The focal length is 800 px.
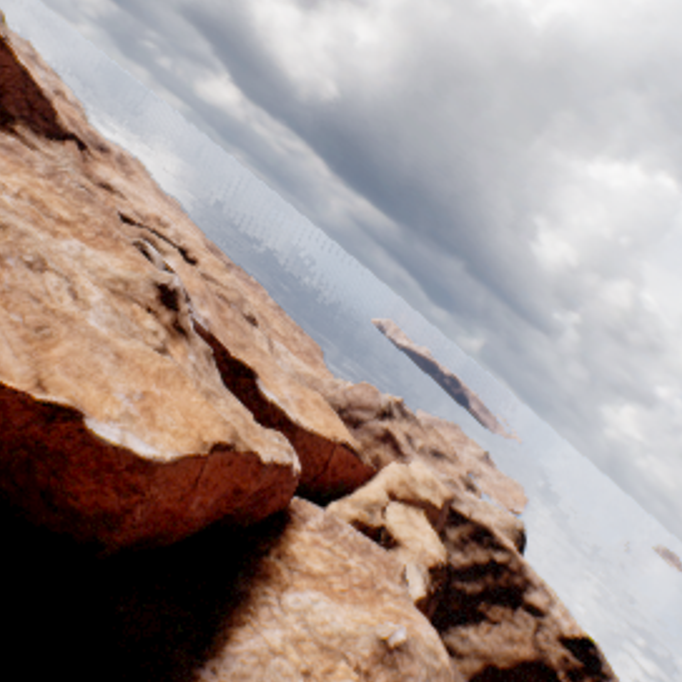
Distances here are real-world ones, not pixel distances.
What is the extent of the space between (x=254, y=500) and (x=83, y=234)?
22.5 m

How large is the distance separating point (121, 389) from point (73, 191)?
27944 mm

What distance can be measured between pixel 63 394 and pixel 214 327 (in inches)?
1347

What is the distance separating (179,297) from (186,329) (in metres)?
2.41

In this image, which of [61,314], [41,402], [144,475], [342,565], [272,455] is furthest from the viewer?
[342,565]

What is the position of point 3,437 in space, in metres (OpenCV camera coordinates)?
(-14.37, 3.81, 34.38)

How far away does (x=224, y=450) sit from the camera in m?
41.5

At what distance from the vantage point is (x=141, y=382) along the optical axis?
41.0 meters

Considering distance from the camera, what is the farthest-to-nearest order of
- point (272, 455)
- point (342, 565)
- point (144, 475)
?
point (342, 565)
point (272, 455)
point (144, 475)

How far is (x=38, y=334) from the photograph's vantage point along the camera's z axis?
3860 centimetres

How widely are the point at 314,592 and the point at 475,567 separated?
3195 cm

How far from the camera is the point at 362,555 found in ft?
189

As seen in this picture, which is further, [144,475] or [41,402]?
[144,475]

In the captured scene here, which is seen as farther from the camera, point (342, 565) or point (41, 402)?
point (342, 565)

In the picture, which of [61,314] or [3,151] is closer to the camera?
[61,314]

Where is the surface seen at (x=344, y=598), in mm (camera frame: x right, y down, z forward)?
(-77, 15134, 53600)

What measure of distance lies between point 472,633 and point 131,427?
5078cm

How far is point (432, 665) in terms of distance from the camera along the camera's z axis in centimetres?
4994

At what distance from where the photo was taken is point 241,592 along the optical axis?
4905cm

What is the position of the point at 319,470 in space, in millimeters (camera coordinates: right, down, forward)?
(-2153, 10175, 71375)

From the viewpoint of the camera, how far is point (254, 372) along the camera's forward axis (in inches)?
2646

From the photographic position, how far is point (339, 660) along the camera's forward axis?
47.8m

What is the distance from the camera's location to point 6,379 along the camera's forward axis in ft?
105
